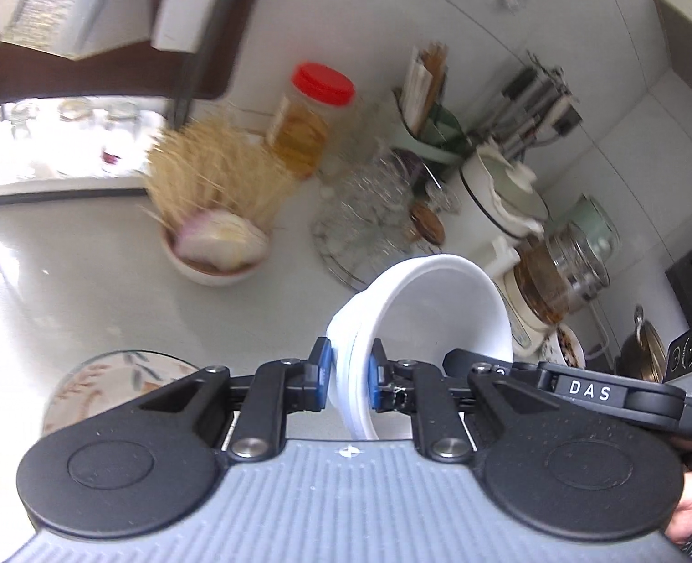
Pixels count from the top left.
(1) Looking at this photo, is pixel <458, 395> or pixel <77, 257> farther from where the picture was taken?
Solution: pixel <77, 257>
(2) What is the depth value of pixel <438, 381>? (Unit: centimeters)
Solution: 9.5cm
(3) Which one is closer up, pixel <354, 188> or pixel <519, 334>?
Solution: pixel <354, 188>
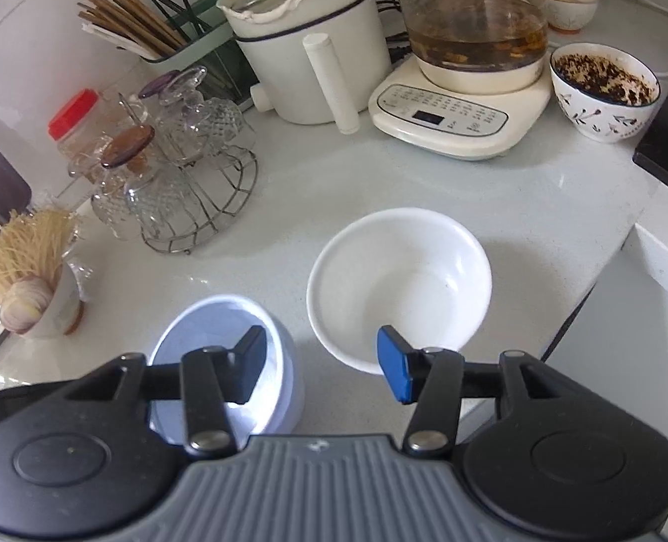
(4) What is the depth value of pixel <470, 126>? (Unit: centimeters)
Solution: 30.3cm
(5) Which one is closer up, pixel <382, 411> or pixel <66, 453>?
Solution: pixel <66, 453>
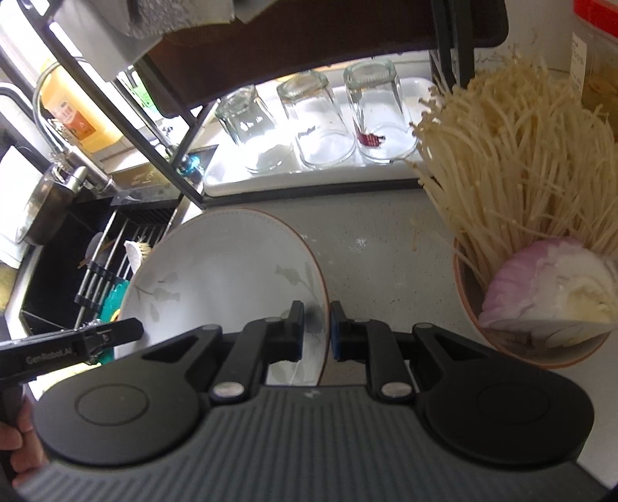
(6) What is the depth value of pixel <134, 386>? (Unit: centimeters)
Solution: 4.9cm
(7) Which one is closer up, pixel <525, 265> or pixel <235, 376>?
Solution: pixel <235, 376>
